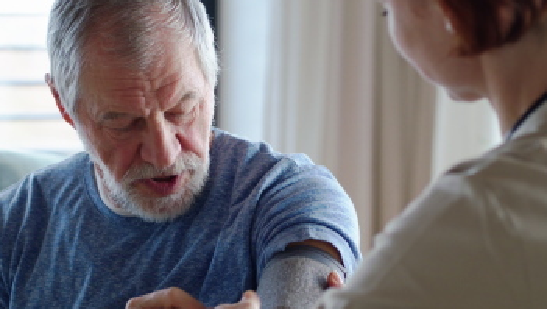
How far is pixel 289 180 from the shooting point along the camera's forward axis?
149 centimetres

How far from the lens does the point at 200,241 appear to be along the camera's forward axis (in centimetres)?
150

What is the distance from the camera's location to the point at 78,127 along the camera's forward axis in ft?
5.27

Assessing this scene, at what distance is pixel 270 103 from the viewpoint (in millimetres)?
3110

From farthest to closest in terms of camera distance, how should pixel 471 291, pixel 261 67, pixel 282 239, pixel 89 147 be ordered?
pixel 261 67 > pixel 89 147 > pixel 282 239 > pixel 471 291

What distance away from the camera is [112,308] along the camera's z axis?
4.99ft

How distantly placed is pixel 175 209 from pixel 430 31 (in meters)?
0.63

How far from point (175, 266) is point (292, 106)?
62.9 inches

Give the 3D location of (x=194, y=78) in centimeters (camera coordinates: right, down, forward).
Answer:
(-12, -11, 154)

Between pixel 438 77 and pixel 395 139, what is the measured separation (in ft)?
6.87

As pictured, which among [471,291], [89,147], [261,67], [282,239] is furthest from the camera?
[261,67]

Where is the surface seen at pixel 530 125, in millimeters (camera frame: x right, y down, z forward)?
(229, -26, 942)

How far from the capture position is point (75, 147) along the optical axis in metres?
3.29

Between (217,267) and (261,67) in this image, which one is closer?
(217,267)

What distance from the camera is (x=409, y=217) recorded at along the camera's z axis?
90 cm

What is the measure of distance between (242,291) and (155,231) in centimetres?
19

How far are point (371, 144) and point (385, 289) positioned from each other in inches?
87.4

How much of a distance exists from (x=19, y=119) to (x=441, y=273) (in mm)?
2511

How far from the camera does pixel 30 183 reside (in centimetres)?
170

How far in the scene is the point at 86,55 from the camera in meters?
1.51

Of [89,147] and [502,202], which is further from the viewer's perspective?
[89,147]

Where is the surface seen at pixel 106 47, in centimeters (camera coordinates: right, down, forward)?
(-24, -15, 150)

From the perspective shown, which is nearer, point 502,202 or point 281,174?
point 502,202
